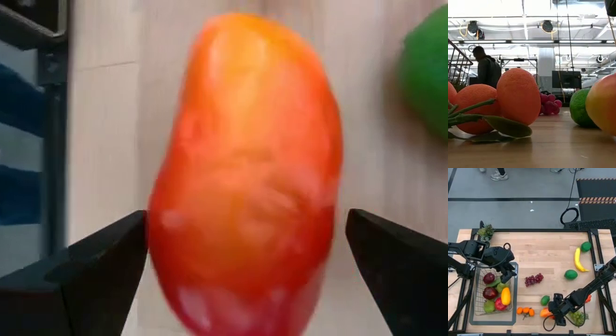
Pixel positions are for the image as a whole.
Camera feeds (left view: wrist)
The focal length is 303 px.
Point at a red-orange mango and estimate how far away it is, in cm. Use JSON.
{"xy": [245, 168], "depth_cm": 8.4}
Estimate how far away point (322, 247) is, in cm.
8.9
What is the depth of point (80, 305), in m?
0.064
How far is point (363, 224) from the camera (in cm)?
9.5
